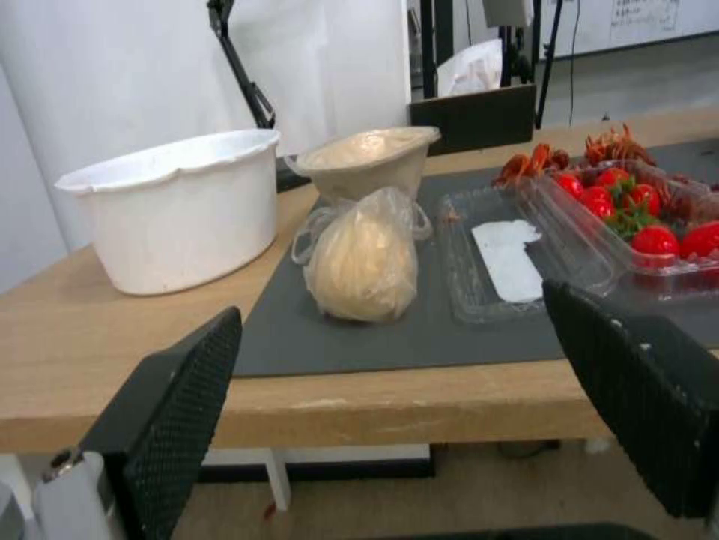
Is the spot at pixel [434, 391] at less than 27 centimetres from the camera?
yes

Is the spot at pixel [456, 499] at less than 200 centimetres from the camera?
yes

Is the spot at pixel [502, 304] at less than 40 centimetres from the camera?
yes

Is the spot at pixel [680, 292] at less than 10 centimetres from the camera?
no

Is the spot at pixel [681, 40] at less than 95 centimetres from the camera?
no

